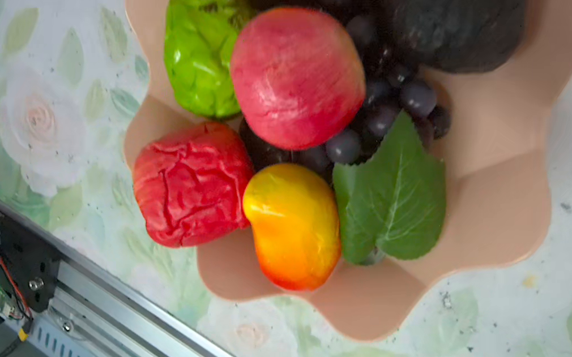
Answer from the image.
* **closer one (the spot at (x=376, y=20), the spot at (x=77, y=111)):** The spot at (x=376, y=20).
* **the spot at (x=554, y=160) depth:** 0.22 metres.
* **the spot at (x=21, y=161) / the spot at (x=311, y=347) distance:** 0.33 metres.
* **the spot at (x=376, y=20) / the spot at (x=519, y=124) distance:** 0.09 metres.
